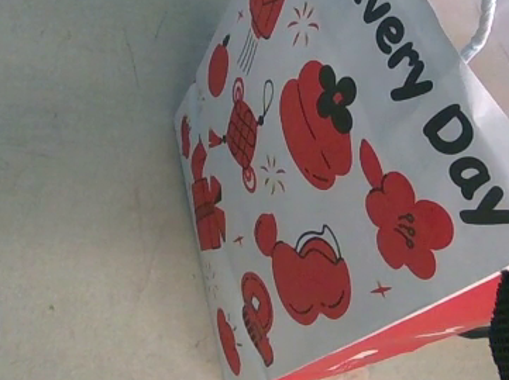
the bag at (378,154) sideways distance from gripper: 5.3 cm to the right
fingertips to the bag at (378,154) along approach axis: 11.3 cm
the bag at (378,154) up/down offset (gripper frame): 3.8 cm down
